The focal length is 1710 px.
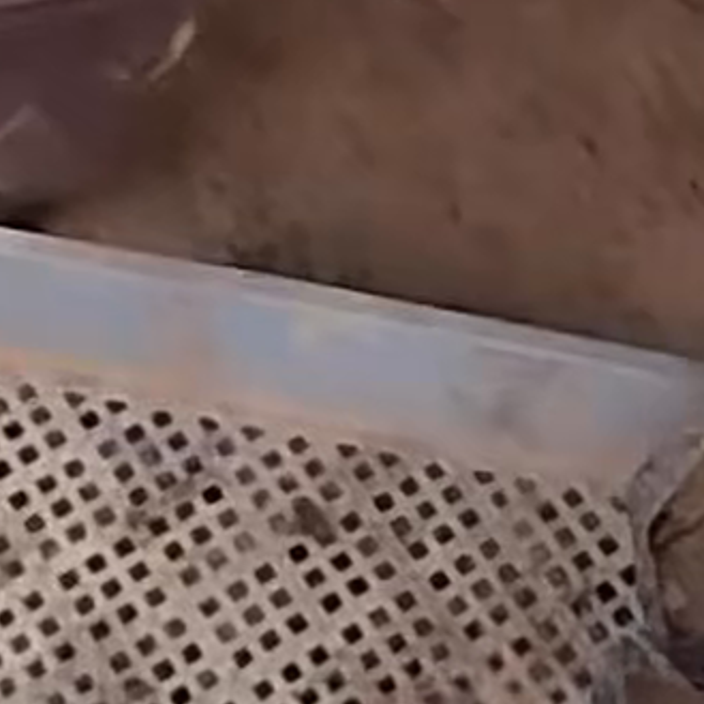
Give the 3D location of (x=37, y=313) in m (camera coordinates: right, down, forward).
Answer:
(-0.096, -0.011, 0.539)

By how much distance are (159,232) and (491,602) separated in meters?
0.19

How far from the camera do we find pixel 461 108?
621 millimetres

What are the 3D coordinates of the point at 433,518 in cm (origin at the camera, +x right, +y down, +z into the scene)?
(2.4, 4.9, 50.4)

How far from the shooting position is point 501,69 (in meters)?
0.63

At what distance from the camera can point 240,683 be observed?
1.590 feet

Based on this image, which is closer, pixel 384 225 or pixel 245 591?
pixel 245 591

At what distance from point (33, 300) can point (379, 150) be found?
0.14 m

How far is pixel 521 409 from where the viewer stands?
0.49 m

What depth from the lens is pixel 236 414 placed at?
521 millimetres

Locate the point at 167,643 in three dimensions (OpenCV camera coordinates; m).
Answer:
(-0.053, 0.083, 0.491)

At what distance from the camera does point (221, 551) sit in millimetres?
503

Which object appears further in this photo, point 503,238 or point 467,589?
point 503,238

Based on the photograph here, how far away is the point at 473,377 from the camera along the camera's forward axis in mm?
488

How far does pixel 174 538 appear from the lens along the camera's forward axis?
0.51 metres

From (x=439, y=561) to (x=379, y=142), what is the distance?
0.18 metres

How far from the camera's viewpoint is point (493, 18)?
0.63 metres

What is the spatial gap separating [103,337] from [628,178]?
0.645 ft

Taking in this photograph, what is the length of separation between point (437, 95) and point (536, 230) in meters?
0.07
